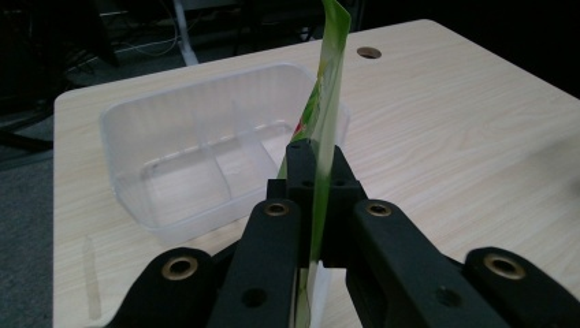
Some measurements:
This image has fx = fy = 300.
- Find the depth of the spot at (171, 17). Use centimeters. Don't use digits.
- one hundred eighty-five centimetres
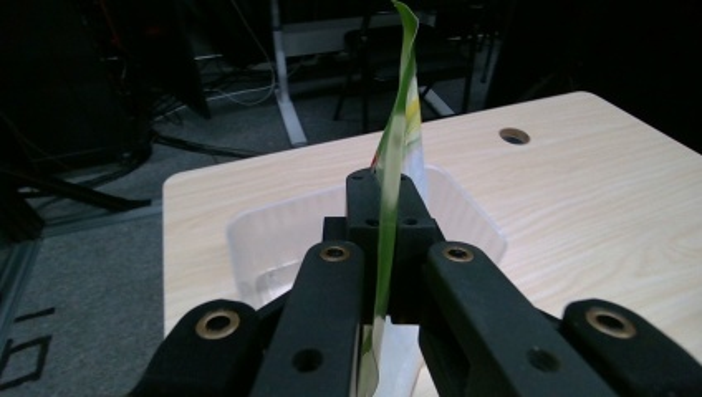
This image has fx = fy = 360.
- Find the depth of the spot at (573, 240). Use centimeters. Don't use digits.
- forty-four centimetres
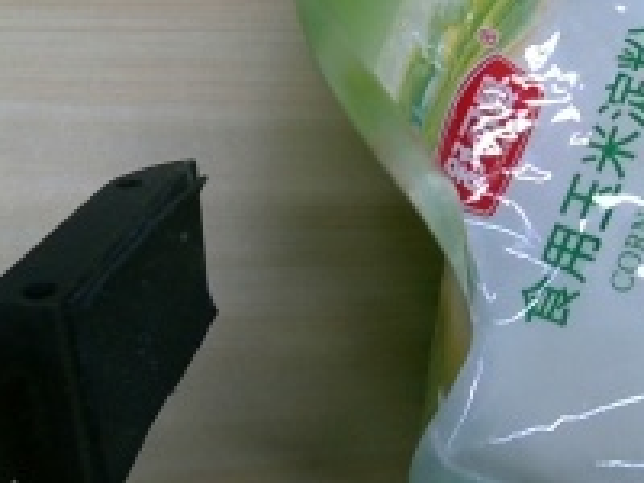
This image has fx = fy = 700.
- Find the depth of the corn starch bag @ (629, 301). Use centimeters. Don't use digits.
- thirteen centimetres
